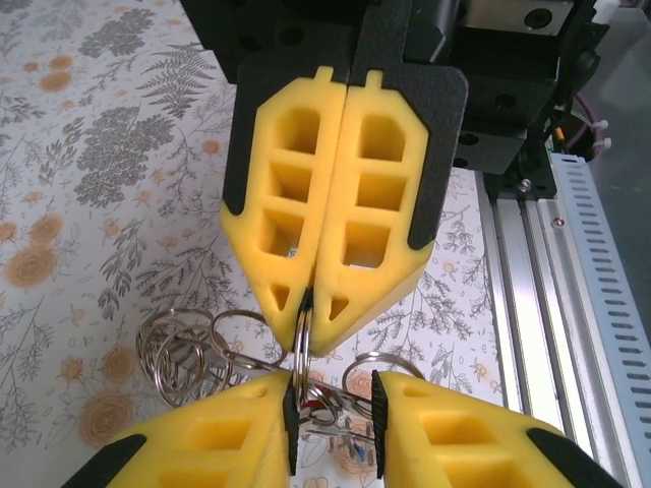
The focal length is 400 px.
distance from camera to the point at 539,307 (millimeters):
355
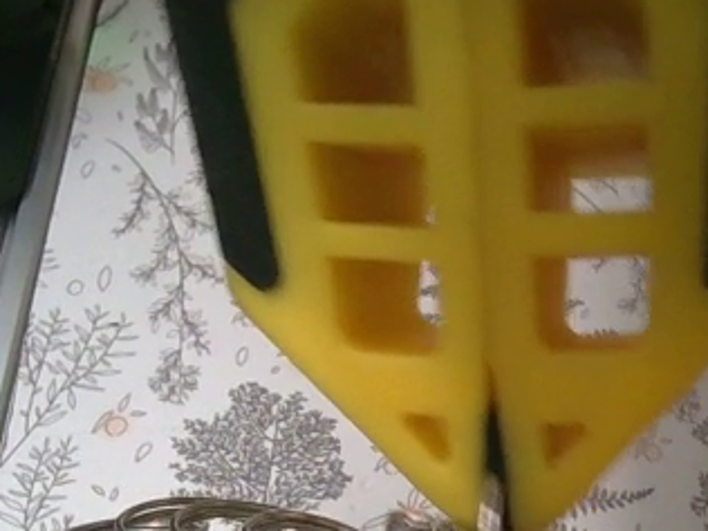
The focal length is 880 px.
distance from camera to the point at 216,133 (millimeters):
81
